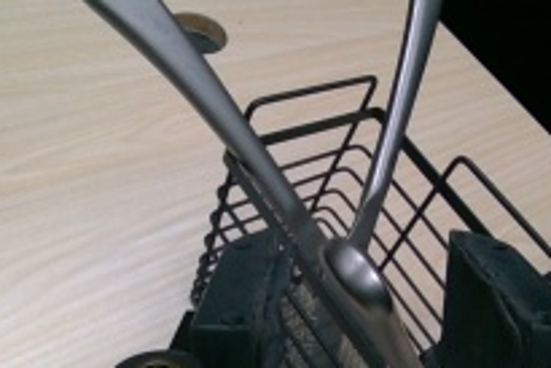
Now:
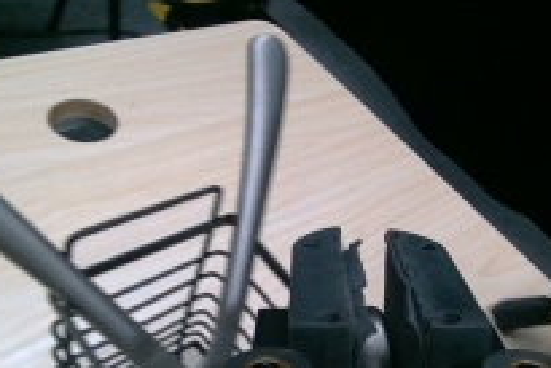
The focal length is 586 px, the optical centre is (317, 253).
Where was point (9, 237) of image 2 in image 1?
[207, 96]
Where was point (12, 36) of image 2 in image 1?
out of view
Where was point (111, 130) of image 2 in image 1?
[220, 45]
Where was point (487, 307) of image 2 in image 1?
out of view
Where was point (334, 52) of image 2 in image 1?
out of view
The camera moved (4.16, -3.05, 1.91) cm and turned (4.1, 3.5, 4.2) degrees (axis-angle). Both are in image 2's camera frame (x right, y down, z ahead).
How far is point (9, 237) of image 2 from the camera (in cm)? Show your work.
Match in image 1: (207, 96)
Lens distortion: small
With the camera's turn undone = (207, 96) rotated by (-4.1, -3.5, -4.2) degrees = (162, 148)
Parallax in x = 162 - 9 = 153 px
Pixels from centre = 162 - 317 = -155 px
Depth = (focal length * move right - pixels from centre * move ahead) / parallax = (586 * 4.16 - (-155) * 1.91) / 153 = (2437.76 - (-296.05)) / 153 = 2733.81 / 153 = 17.9 cm
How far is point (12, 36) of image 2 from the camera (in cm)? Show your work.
Match in image 1: out of view, so can't triangulate
Depth: about 139.3 cm
